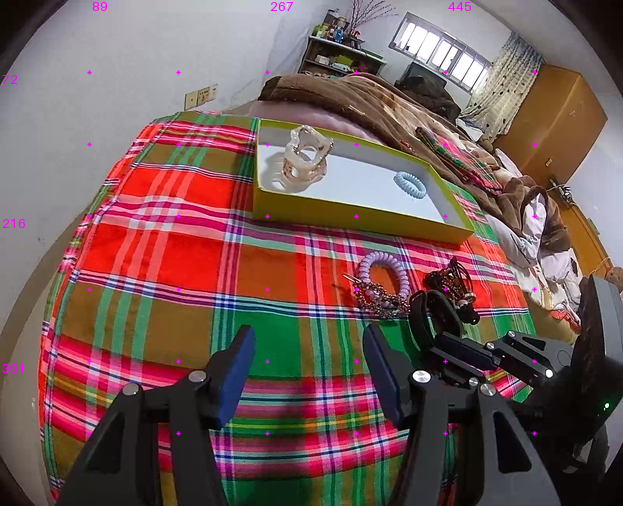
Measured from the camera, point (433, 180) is 0.33m away.
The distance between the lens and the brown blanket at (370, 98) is 0.58m.
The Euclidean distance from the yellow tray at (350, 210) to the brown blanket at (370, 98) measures 0.62m.
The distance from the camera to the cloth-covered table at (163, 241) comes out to 0.16m.
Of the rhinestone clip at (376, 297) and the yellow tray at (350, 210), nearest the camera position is the rhinestone clip.
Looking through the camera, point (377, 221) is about 0.22m away.
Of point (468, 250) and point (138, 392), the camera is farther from point (468, 250).
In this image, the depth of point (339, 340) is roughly 0.16m.
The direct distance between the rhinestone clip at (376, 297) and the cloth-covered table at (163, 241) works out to 0.17m.
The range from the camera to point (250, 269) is 0.17m.
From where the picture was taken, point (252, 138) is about 0.28m away.
